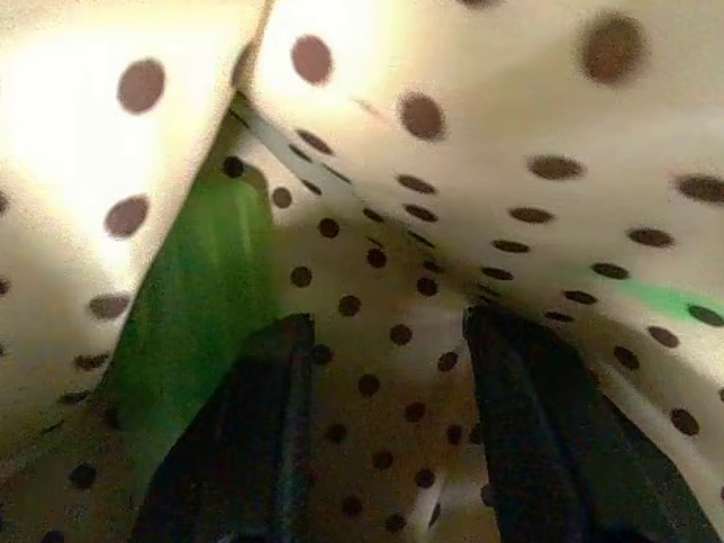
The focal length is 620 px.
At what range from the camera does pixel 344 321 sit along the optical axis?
0.332 ft

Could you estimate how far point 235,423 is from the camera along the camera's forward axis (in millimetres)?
69

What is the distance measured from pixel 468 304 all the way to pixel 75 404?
62 mm

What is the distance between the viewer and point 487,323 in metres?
0.09

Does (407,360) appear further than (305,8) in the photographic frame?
Yes

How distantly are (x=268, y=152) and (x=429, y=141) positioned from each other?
0.04 m

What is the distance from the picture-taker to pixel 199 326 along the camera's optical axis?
9.9cm

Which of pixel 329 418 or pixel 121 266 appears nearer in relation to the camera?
pixel 121 266

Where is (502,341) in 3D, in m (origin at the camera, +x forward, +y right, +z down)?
(0.084, 0.019, 0.010)

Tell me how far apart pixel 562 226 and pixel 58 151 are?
0.05 m

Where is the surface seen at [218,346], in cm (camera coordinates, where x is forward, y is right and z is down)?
(10.0, -2.3, 1.2)

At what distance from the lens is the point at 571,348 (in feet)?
0.28

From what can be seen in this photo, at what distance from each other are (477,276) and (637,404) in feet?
0.10

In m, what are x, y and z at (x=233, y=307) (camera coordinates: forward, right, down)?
(0.100, -0.021, 0.006)

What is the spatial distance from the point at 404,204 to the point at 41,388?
51 mm

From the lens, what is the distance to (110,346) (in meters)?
0.08

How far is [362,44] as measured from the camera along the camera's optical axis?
61 millimetres

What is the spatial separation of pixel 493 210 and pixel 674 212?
0.02 metres

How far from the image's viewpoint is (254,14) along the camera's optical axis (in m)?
0.06

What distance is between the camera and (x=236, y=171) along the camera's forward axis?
9.8cm

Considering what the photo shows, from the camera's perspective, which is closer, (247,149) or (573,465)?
(573,465)
